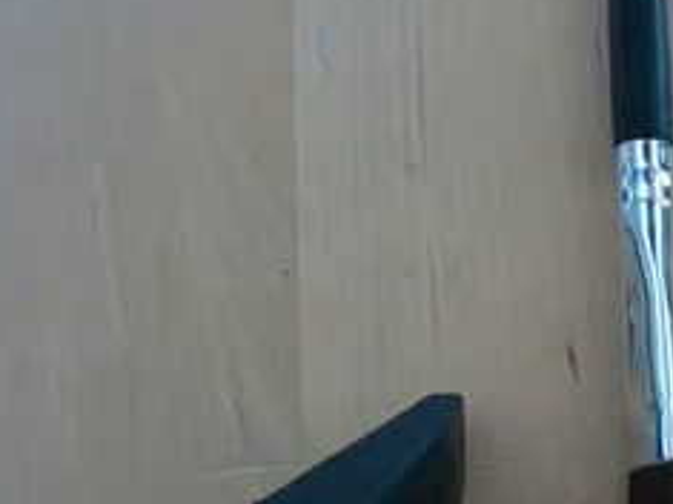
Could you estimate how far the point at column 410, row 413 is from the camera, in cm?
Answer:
9.1
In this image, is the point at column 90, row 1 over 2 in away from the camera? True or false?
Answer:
True
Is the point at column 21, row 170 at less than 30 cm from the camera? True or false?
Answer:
True
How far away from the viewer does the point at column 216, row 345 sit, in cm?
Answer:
10.8
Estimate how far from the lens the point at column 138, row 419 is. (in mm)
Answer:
108
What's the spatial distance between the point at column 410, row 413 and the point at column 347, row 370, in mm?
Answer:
14
